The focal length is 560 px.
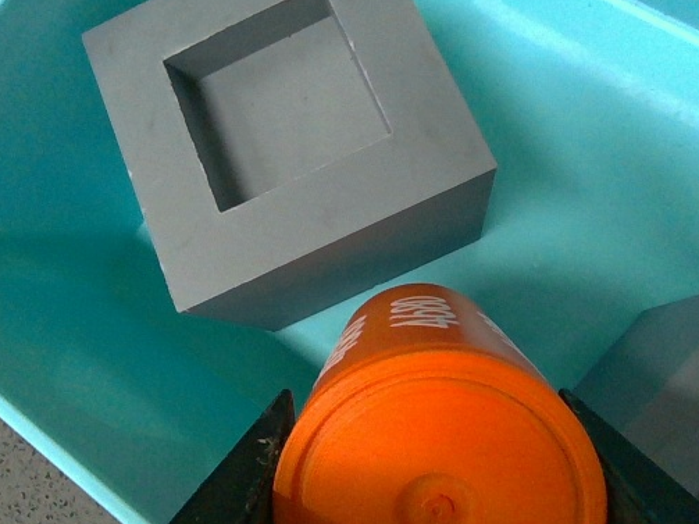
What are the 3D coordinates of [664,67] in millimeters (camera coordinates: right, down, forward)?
(124, -76, 214)

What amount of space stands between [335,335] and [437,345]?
14.3cm

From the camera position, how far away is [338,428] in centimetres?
7.4

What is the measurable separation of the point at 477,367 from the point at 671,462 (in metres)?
0.076

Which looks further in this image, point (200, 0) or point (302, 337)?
point (302, 337)

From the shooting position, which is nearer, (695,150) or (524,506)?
(524,506)

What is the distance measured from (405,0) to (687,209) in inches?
5.23

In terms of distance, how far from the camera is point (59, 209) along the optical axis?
20.0cm

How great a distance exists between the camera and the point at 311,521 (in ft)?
0.243

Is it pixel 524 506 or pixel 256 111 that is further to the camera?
pixel 256 111

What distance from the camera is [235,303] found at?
0.157 m

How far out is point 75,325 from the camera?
0.604ft

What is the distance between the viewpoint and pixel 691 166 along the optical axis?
8.10 inches

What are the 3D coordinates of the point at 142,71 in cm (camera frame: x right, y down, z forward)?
(-5.9, -5.4, 16.0)

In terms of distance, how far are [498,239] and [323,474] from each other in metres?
0.156

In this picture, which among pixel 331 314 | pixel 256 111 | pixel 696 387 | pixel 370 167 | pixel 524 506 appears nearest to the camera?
pixel 524 506

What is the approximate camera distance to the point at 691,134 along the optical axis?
0.682ft

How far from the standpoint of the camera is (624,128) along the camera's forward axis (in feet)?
0.699

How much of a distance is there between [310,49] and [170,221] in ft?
0.217

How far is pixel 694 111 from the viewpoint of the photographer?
20.9 cm

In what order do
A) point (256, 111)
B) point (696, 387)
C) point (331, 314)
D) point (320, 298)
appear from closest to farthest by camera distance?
point (696, 387) → point (256, 111) → point (320, 298) → point (331, 314)

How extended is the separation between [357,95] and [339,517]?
0.118 m

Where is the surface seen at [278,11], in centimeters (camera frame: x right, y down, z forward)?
(-2.0, -7.1, 16.1)
